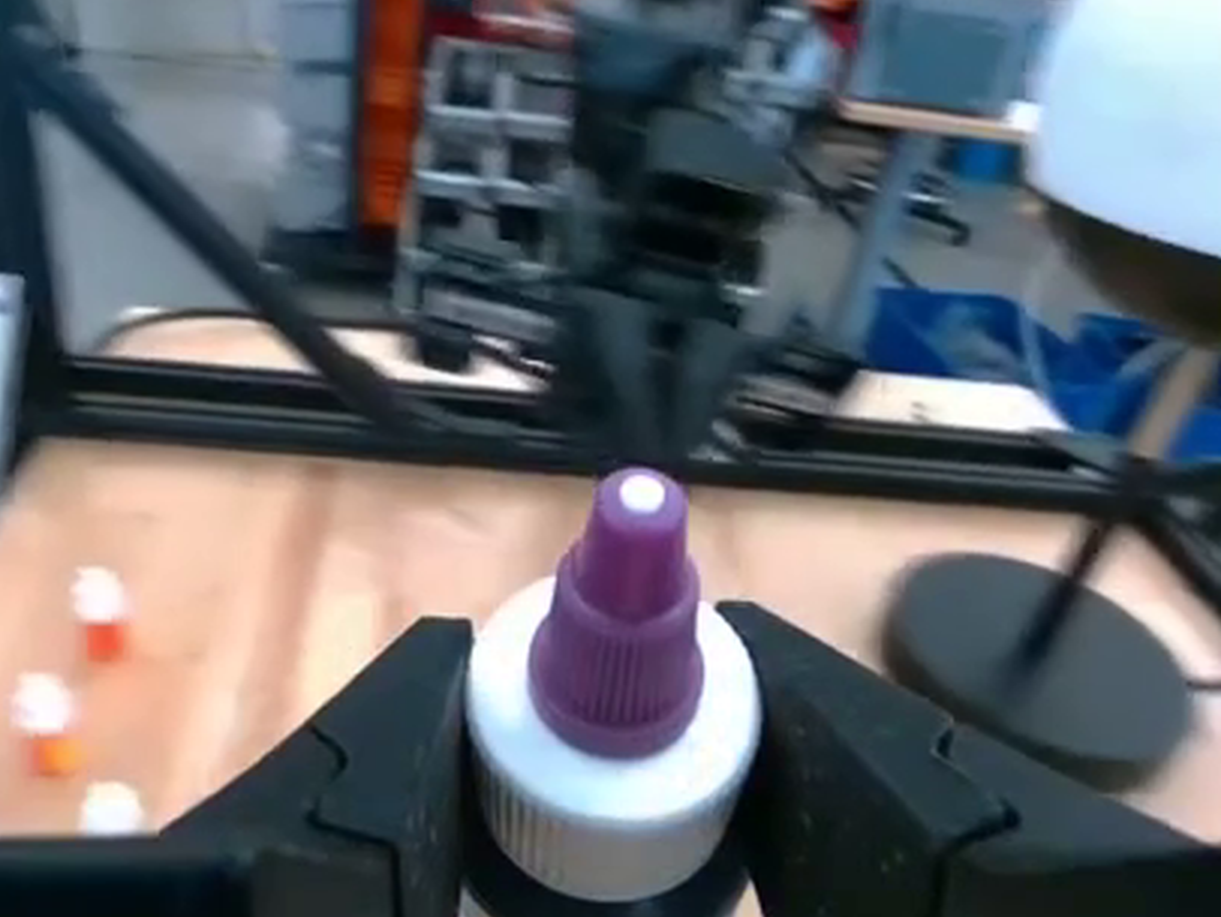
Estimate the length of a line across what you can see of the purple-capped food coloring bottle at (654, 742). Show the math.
Physical size ~ 2.4 cm
Opposite edges: (471, 736), (757, 746)
Size in the image = sqrt((757 - 471)**2 + (746 - 736)**2) = 286 px
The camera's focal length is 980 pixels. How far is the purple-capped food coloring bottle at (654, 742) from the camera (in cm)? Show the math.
Distance from the camera = focal length * physical size / size in the image = 980 * 2.4 / 286 = 8.2 cm
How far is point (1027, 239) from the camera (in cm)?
345.0
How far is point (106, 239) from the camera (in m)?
2.75
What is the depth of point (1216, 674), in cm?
53.4
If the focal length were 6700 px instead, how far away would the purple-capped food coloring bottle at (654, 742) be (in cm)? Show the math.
Distance from the camera = focal length * physical size / size in the image = 6700 * 2.4 / 286 = 56.2 cm
